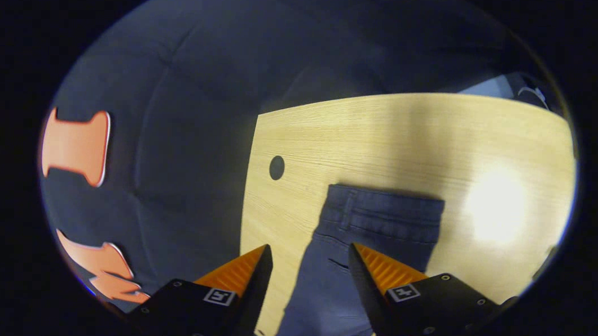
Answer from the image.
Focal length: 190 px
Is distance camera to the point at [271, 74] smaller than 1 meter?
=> yes
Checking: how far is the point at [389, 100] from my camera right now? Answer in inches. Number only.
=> 8.5
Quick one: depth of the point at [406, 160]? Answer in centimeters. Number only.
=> 19.5
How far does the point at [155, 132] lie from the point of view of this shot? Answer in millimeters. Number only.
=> 275
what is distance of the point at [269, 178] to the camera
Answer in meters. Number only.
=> 0.403
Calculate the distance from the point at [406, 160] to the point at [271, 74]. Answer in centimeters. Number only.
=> 43.9
